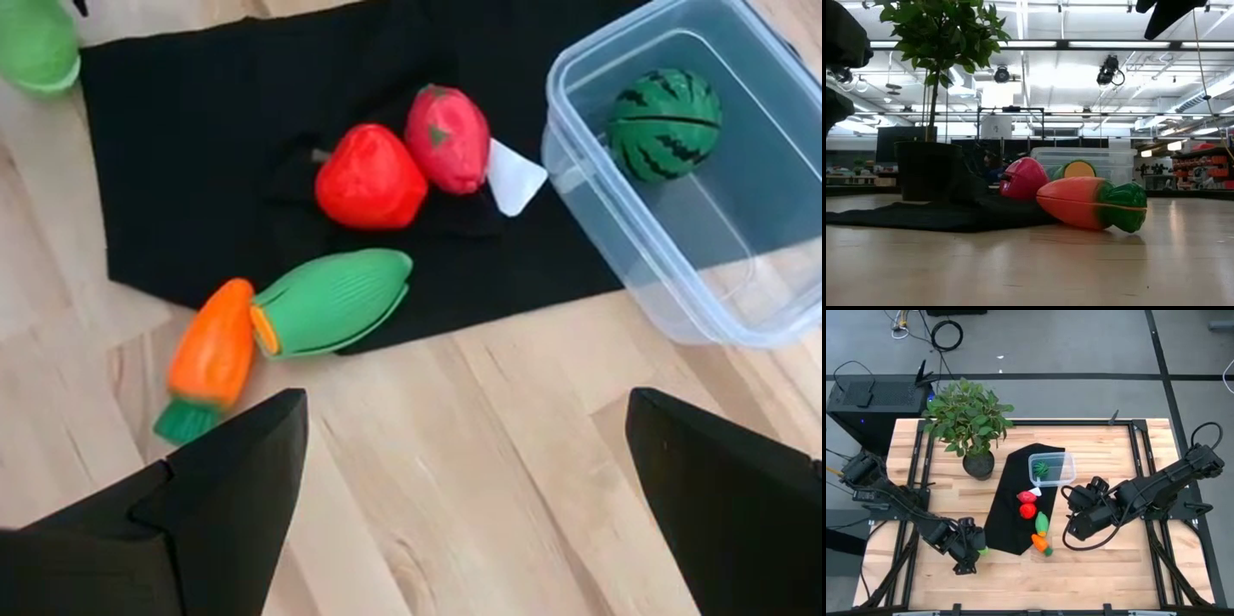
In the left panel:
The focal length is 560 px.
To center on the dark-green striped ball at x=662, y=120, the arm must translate right.
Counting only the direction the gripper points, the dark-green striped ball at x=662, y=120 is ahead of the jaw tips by 8.6 inches.
